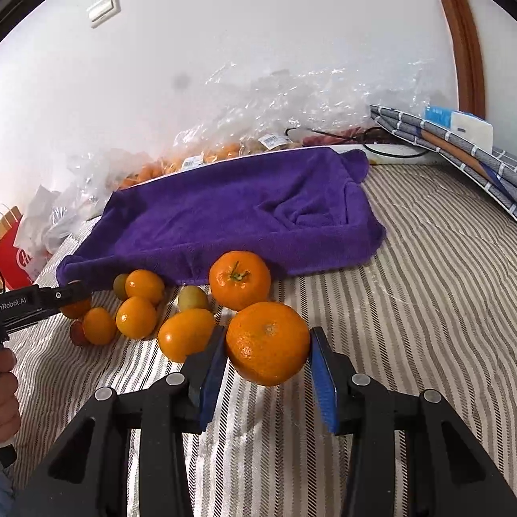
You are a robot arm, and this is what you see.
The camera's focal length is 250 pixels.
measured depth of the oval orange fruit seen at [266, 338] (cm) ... 10.1
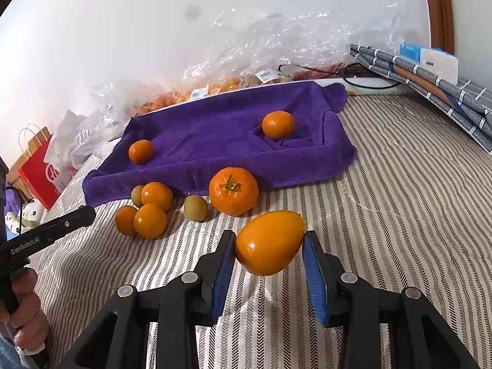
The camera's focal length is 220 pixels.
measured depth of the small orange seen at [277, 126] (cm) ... 24.8
